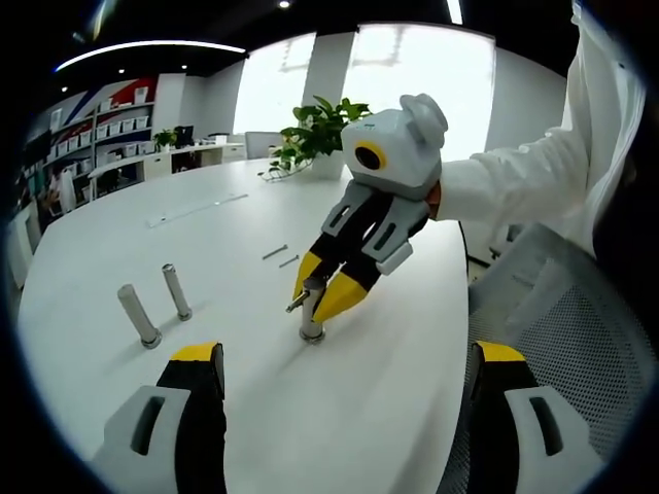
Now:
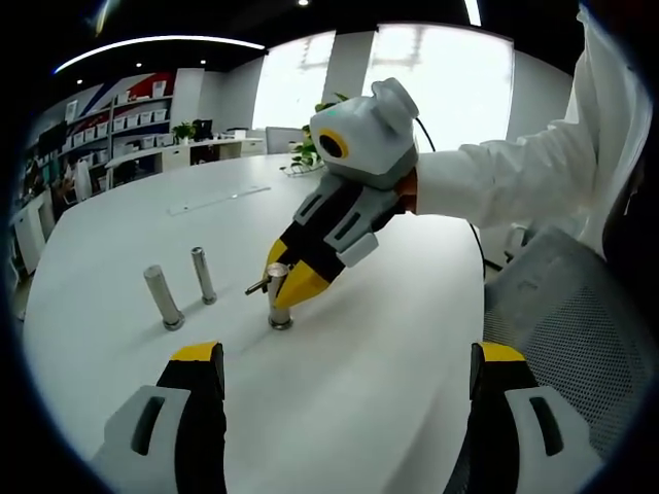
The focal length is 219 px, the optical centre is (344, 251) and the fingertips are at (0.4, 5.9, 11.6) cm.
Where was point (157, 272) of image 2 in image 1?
[129, 292]
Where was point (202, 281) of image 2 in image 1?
[175, 298]
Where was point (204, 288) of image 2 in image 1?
[178, 305]
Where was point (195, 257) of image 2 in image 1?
[166, 274]
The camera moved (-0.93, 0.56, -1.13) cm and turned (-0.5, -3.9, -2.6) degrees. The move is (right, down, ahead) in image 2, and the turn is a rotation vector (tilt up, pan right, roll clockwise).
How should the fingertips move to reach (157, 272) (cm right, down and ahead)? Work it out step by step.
In image 1: (129, 292)
Lens distortion: too large to triangulate
Depth: about 13.6 cm
Right of the camera: about -16.1 cm
Down from the camera: about 1.8 cm
Offset = (right, down, depth) - fingertips = (-16.1, 1.8, 13.6) - (0.4, 5.9, 11.6) = (-16.5, -4.1, 2.0) cm
Between the fingers? no
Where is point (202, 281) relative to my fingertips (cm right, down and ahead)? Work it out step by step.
In image 1: (175, 298)
Lens distortion: too large to triangulate
Depth: about 18.6 cm
Right of the camera: about -14.4 cm
Down from the camera: about 3.0 cm
Offset = (right, down, depth) - fingertips = (-14.4, 3.0, 18.6) - (0.4, 5.9, 11.6) = (-14.8, -2.9, 7.0) cm
Between the fingers? no
